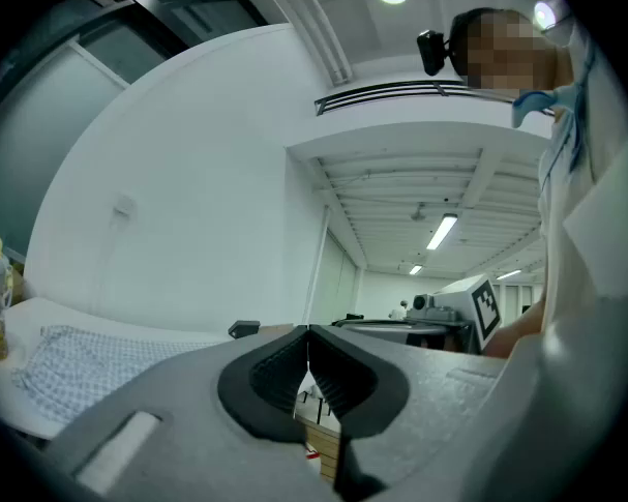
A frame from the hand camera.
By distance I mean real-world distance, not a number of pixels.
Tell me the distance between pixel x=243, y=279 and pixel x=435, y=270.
5452 mm
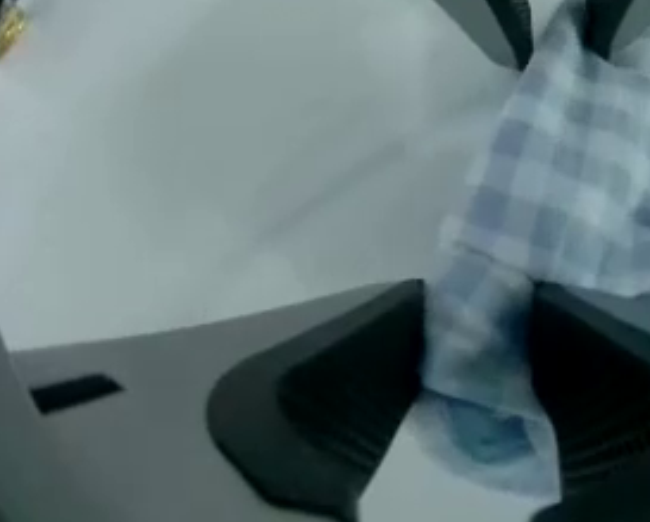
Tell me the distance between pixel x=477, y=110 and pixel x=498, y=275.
70 mm
